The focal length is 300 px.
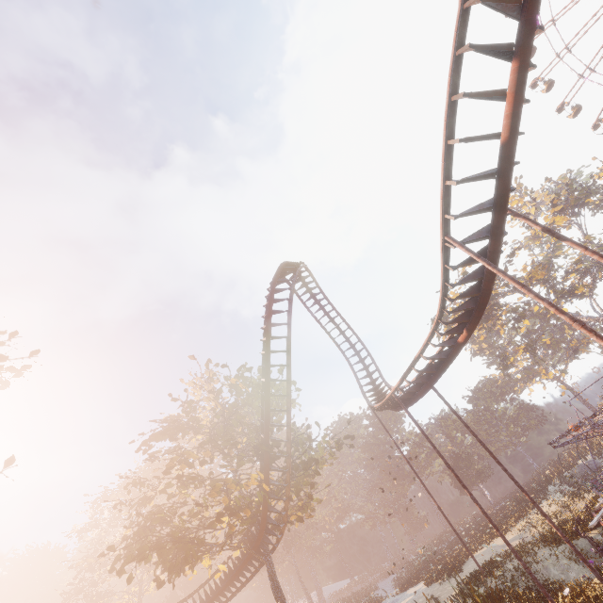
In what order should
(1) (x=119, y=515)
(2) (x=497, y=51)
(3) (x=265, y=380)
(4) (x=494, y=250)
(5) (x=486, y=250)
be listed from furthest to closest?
(1) (x=119, y=515)
(3) (x=265, y=380)
(5) (x=486, y=250)
(4) (x=494, y=250)
(2) (x=497, y=51)

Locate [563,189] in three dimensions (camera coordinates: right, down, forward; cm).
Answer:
(4104, -1746, 4716)

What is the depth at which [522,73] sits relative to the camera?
22.4 feet

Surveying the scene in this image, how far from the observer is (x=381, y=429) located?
229 ft

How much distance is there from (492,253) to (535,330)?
64850 millimetres

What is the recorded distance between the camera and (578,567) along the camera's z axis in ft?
45.1

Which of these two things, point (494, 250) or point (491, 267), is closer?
point (491, 267)

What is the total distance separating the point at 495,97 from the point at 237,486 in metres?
21.0

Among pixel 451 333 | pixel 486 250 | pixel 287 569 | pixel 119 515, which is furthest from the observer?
pixel 287 569

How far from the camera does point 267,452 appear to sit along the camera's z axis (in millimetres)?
18422

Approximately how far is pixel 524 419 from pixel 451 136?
77.0 meters

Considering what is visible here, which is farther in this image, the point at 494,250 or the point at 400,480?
the point at 400,480

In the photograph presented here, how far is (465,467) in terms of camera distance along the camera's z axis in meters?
50.1

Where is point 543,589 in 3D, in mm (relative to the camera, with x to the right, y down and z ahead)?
(8711, 10375, 10867)

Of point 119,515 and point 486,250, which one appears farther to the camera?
point 119,515

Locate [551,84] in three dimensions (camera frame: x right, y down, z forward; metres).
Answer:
(36.35, -31.56, 43.81)

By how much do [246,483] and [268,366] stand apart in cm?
716

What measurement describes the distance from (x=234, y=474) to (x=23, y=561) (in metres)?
75.8

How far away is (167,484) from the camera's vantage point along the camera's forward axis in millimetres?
18891

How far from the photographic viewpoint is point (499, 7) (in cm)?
688

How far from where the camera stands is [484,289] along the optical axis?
34.4 ft

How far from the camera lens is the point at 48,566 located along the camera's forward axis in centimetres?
6319

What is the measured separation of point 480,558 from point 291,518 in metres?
15.1
